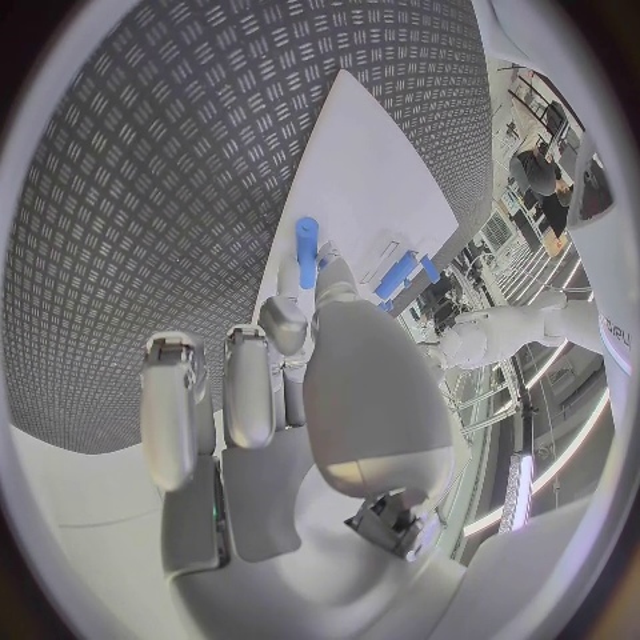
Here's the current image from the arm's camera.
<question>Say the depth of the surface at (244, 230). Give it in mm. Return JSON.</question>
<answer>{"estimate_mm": 96}</answer>
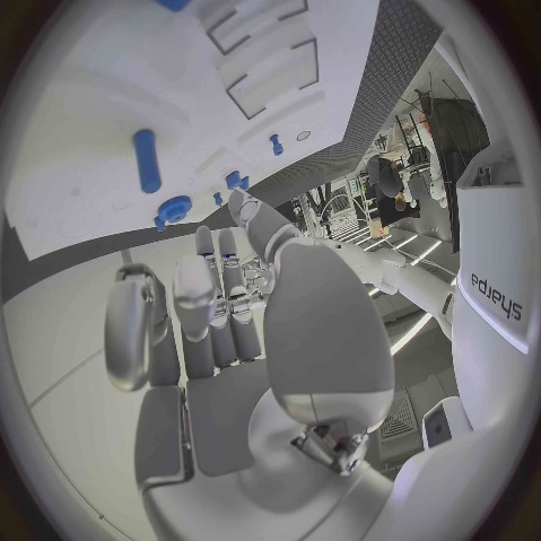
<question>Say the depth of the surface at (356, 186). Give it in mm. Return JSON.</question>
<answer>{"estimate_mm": 2821}</answer>
